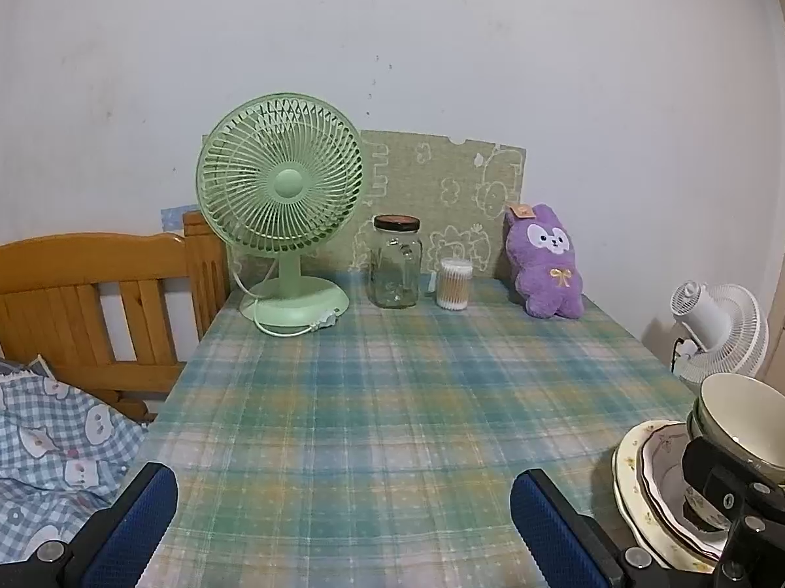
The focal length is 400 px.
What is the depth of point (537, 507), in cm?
9.0
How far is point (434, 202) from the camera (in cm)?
68.9
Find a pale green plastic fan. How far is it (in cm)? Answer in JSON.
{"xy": [282, 209], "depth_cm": 45.7}
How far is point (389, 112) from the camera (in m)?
0.607
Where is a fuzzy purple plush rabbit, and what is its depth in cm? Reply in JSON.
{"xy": [547, 268], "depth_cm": 61.1}
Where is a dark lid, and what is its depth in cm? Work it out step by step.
Pixel: (397, 223)
Endpoints: (373, 223), (419, 223)
Size in pixels = 419 - 373 = 46 px
True size: about 7.0 cm
Depth = focal length * true size / size in pixels = 400 * 7.0 / 46 = 60.9 cm
